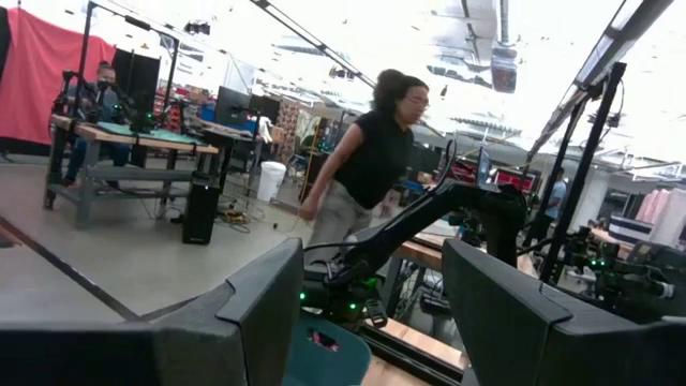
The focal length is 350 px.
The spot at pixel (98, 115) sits 121.5 in from the camera.
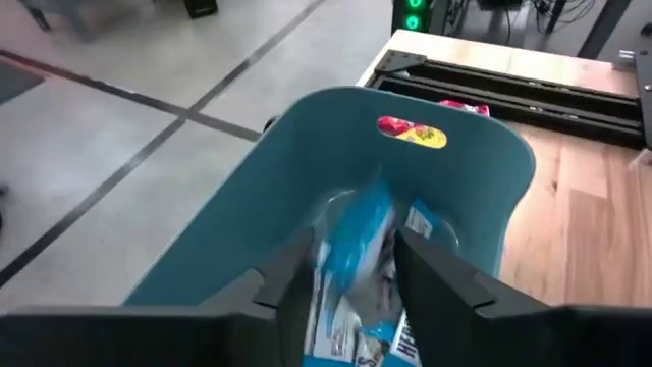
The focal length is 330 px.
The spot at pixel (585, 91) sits 16.3 in from the camera.
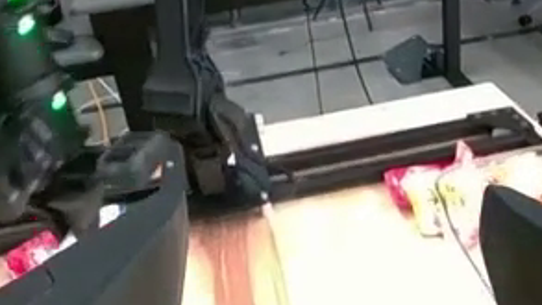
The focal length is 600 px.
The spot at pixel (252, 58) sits 130.2 in from the camera.
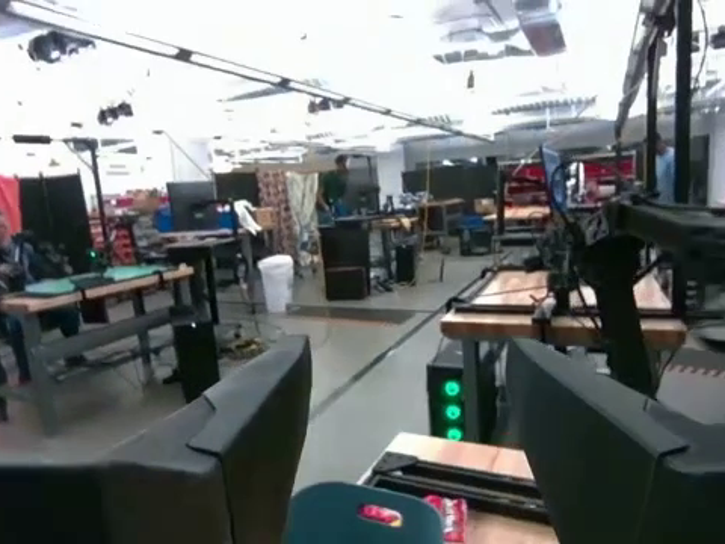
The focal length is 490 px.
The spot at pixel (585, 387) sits 3.1 in from the camera.
